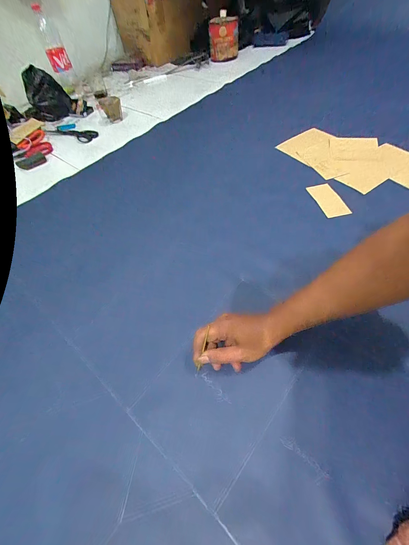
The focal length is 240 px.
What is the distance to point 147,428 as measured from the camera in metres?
0.350

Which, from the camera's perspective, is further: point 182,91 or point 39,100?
point 182,91

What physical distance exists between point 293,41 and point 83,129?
1306 millimetres

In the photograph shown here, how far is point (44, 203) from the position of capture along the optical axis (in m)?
0.703

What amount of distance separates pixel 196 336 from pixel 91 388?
0.197 meters

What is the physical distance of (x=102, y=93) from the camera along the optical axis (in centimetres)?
103.9

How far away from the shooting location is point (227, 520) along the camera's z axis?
11.32 inches

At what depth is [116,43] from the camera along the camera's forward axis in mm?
1231

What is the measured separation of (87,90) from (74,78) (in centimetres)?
6.4

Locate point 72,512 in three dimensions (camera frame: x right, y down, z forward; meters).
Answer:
(-0.165, 0.301, 0.303)

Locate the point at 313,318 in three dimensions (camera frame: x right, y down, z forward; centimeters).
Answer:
(15.2, 6.4, 33.7)

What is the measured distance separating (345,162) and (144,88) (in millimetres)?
1004

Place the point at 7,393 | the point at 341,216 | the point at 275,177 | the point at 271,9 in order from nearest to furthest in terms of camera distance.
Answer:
1. the point at 7,393
2. the point at 341,216
3. the point at 275,177
4. the point at 271,9

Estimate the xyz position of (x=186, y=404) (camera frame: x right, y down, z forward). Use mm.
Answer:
(-27, 200, 366)

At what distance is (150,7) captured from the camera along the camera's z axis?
40.78 inches

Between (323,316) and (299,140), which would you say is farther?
(299,140)

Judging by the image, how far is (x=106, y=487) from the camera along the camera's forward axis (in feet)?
1.038

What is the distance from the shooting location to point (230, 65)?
1.228 metres

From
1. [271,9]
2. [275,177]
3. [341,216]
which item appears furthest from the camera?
[271,9]

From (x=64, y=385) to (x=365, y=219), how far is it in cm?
68.6

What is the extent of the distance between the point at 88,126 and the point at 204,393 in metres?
1.031

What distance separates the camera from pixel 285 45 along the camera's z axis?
1.343 m

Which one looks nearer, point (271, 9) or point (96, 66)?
point (96, 66)
